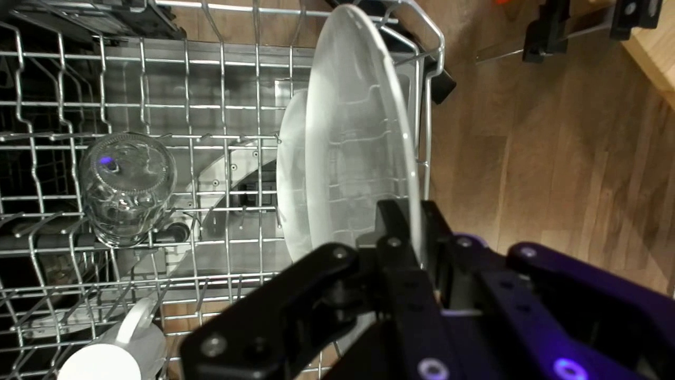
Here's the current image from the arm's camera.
1. Say the depth of the spot at pixel [406, 226].
A: 6 inches B: 3 inches C: 11 inches
A
2. Relative to the camera, is the spot at pixel [213, 164] farther off than the spot at pixel [285, 31]?
A: Yes B: No
B
3. is the camera less than 6 inches away from the spot at pixel [383, 352]
A: No B: Yes
B
4. what depth is the spot at pixel [405, 253] at
A: 7 inches B: 5 inches
B
5. Can you see whether the spot at pixel [622, 188] or the spot at pixel [508, 300] is farther from the camera?
A: the spot at pixel [508, 300] B: the spot at pixel [622, 188]
B
